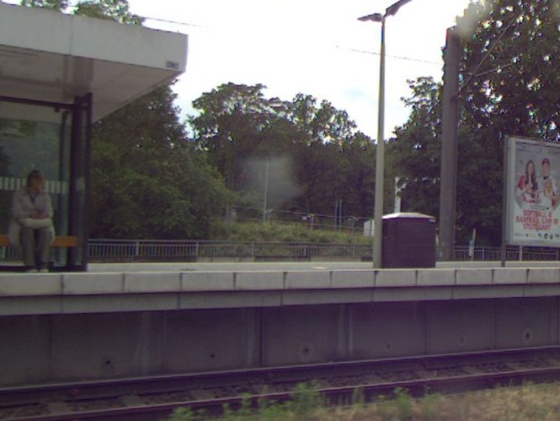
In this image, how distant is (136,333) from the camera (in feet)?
31.4

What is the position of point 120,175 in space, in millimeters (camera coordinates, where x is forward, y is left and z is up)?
(50276, 9141, 1919)

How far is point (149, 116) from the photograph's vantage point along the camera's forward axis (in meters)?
54.7

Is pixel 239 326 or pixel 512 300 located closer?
pixel 239 326

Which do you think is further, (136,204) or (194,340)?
(136,204)

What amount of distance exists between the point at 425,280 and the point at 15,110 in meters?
6.93

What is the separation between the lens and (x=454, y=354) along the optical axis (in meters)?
9.68

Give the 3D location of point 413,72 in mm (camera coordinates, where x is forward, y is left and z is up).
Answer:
(42568, -6957, 6843)

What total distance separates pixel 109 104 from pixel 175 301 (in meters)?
4.19

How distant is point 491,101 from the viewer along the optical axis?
47.8 m

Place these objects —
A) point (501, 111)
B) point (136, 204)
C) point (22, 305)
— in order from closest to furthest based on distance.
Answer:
point (22, 305) → point (501, 111) → point (136, 204)

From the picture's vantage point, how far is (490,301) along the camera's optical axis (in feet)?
38.0

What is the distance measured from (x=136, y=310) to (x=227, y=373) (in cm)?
152

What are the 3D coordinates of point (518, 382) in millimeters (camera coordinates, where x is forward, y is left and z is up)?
(6918, -2059, -1428)

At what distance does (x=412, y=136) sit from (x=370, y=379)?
35.1m

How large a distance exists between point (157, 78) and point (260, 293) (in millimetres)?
2804

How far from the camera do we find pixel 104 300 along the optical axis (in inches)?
347

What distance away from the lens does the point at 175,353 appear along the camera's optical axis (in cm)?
976

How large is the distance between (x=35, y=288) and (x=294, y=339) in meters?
3.21

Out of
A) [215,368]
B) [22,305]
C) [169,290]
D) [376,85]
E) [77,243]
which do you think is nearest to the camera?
[22,305]

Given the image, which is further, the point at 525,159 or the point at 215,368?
the point at 525,159

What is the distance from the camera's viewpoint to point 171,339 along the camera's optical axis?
969cm

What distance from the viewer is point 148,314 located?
378 inches
